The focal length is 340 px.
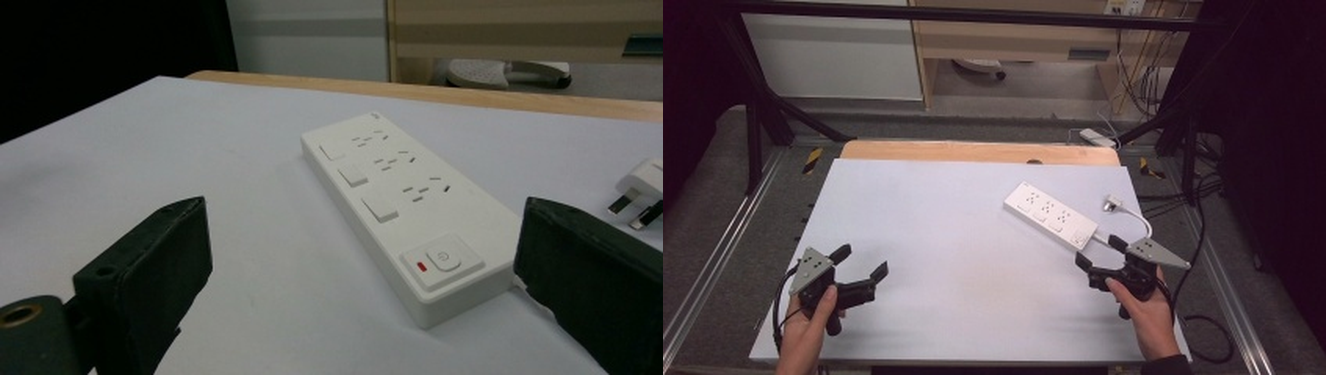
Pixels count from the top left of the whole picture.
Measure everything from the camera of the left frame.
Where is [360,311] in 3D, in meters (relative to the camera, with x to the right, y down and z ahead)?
(0.018, 0.072, 0.198)

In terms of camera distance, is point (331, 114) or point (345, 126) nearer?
point (345, 126)

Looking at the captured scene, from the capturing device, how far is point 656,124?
0.305m

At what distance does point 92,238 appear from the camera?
0.287 metres

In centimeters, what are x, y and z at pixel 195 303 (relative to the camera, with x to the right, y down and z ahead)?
(-8.7, 7.4, 21.7)

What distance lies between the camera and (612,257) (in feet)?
0.219

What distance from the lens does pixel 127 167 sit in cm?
38.1

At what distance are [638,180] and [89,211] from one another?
0.433 metres

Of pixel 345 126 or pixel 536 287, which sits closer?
pixel 536 287

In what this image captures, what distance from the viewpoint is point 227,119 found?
0.448m

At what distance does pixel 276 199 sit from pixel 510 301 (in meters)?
0.191

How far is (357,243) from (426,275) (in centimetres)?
7.1

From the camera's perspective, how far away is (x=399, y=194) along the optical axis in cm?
23.7

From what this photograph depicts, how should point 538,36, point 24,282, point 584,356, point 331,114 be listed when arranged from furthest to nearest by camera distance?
point 538,36 → point 331,114 → point 24,282 → point 584,356

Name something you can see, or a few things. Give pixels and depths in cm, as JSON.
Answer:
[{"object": "power strip", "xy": [399, 205], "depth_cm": 22.8}, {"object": "plug", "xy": [640, 188], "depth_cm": 20.5}]

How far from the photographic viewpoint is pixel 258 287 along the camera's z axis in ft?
0.727

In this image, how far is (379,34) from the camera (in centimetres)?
145.2

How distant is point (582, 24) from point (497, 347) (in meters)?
1.341
